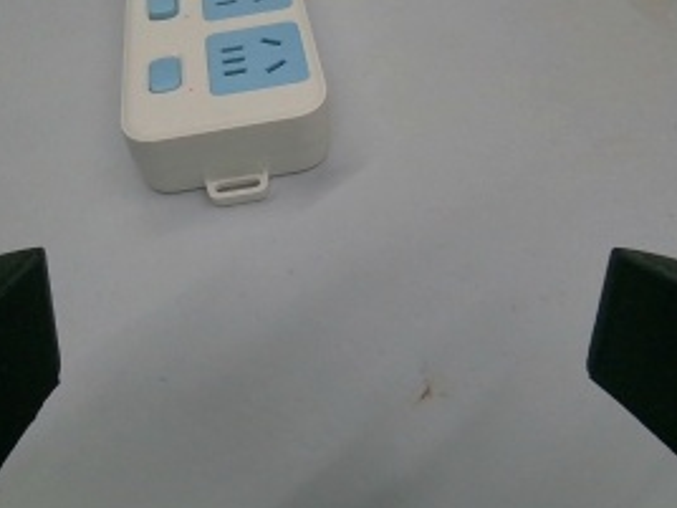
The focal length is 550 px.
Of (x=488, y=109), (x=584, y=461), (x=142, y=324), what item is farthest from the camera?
(x=488, y=109)

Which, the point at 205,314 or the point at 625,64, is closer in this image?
the point at 205,314

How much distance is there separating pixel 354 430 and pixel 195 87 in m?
0.123

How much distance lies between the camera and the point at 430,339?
0.540 ft

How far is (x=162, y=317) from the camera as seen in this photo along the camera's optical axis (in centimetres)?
17.0

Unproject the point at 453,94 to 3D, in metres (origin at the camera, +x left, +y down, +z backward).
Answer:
(-0.044, -0.062, -0.219)

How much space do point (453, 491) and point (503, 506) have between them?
1.2 centimetres

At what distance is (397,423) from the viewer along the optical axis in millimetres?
152

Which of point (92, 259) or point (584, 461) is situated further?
point (92, 259)

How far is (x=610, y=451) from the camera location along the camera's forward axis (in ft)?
0.486

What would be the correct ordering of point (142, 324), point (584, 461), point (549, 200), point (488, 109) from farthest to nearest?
point (488, 109), point (549, 200), point (142, 324), point (584, 461)

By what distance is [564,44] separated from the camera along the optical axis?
233 millimetres

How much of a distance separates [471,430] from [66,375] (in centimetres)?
11.9

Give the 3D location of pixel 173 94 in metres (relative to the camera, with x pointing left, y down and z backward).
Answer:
(0.057, -0.054, -0.183)

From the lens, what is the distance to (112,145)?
21.0 cm

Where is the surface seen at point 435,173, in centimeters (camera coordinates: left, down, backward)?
(-3.4, -2.8, -19.8)

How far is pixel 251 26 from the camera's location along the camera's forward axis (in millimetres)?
200

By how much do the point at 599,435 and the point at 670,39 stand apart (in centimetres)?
16.9

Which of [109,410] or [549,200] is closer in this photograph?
[109,410]

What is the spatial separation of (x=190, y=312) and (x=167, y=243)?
0.028 metres

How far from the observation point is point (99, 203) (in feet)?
0.638

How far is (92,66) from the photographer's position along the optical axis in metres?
0.236

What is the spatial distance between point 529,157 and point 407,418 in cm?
10.4
